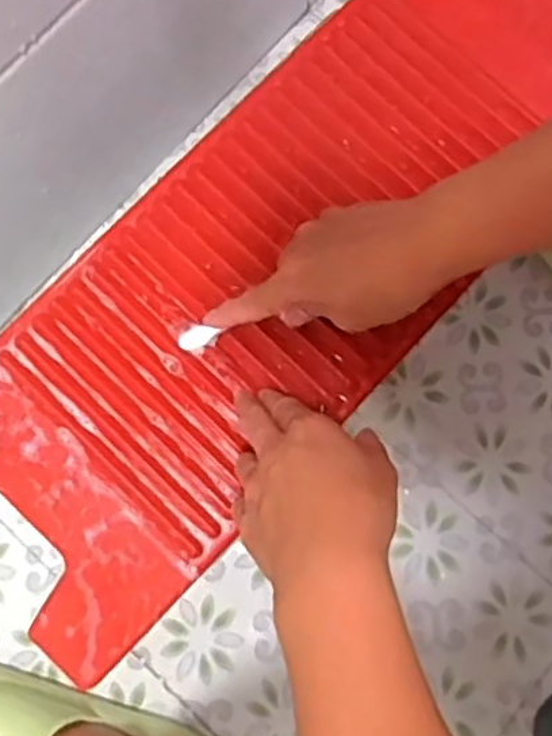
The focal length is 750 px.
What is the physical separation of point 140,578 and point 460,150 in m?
0.35

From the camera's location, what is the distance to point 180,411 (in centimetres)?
48.8

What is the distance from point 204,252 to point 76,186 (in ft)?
1.09

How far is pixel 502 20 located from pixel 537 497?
444mm

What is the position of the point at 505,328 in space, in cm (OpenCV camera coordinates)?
(23.2, -4.4, 75.9)

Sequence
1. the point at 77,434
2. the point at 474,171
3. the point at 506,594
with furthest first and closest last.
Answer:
the point at 506,594 → the point at 77,434 → the point at 474,171

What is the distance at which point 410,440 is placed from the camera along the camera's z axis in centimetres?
75.5

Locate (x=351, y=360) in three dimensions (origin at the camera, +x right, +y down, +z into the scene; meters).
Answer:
(0.049, -0.007, 0.491)

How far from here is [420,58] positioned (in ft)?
1.64

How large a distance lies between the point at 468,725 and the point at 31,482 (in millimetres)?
475

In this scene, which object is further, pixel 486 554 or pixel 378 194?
pixel 486 554

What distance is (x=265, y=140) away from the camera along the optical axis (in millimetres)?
492

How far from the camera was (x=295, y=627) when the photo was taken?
0.31 metres

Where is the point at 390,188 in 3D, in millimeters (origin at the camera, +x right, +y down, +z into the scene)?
(78, -123, 498)

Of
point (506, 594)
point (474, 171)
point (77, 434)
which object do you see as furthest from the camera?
point (506, 594)

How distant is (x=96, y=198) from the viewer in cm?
77.5

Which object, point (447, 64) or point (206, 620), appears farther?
point (206, 620)

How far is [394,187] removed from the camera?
49.7 cm

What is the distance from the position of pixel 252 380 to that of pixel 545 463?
1.276ft

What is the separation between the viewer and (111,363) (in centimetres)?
48.6

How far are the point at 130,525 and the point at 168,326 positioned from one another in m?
0.13

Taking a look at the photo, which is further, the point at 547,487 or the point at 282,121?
the point at 547,487

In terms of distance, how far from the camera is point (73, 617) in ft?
1.62
